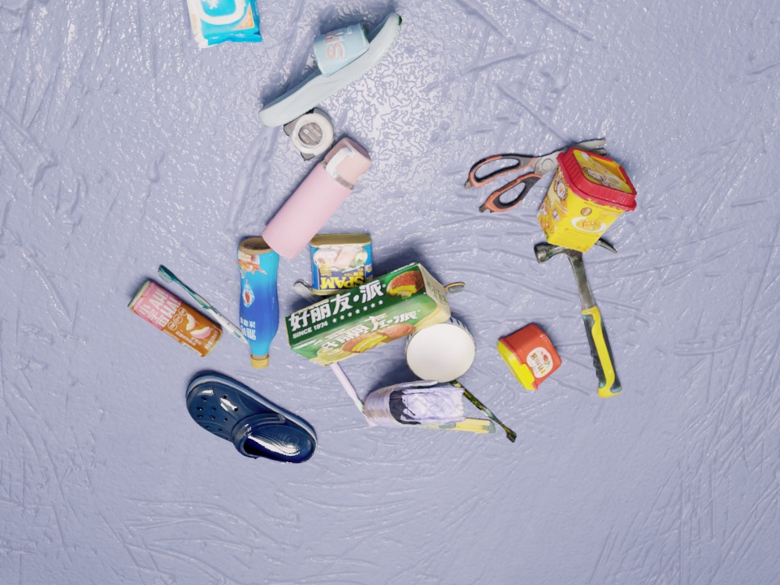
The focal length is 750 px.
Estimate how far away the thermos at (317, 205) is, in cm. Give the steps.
Edge pixels: (360, 144), (273, 250)
Physical size parallel to the image plane ≈ 20.4 cm
Size in pixels = √((360 - 273)² + (250 - 144)²) = 137 px
Distance from the camera = focal length · physical size / size in pixels = 750 · 20.4 / 137 = 111.7 cm
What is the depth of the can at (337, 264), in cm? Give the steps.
Edge pixels: (311, 263), (372, 263)
Physical size parallel to the image plane ≈ 9.6 cm
Size in pixels = 372 - 311 = 61 px
Distance from the camera = focal length · physical size / size in pixels = 750 · 9.6 / 61 = 118.0 cm
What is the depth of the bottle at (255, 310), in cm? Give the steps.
Edge pixels: (257, 236), (261, 368)
Physical size parallel to the image plane ≈ 21.2 cm
Size in pixels = √((261 - 257)² + (368 - 236)²) = 132 px
Distance from the camera = focal length · physical size / size in pixels = 750 · 21.2 / 132 = 120.5 cm
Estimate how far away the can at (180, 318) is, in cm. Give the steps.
Edge pixels: (136, 292), (215, 346)
Physical size parallel to the image plane ≈ 15.3 cm
Size in pixels = √((215 - 136)² + (346 - 292)²) = 96 px
Distance from the camera = focal length · physical size / size in pixels = 750 · 15.3 / 96 = 119.5 cm
